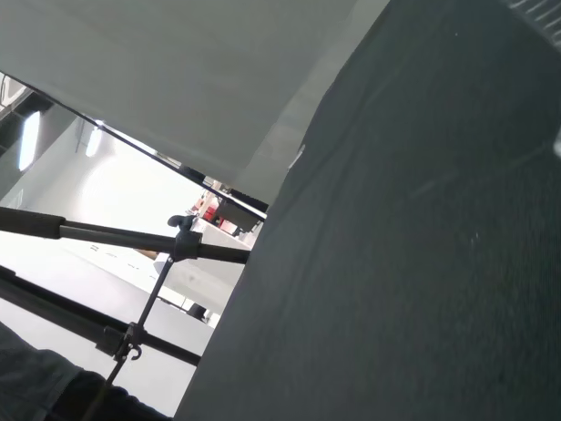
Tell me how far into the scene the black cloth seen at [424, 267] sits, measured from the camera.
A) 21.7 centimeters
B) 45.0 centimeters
A

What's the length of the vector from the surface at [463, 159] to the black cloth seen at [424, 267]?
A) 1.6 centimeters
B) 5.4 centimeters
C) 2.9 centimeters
B

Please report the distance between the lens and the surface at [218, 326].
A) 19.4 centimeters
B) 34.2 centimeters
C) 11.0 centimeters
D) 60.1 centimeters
D

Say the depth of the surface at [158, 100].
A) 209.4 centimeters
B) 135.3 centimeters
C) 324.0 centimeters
A

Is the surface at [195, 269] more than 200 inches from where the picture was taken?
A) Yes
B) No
B

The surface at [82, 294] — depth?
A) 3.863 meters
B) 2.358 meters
B

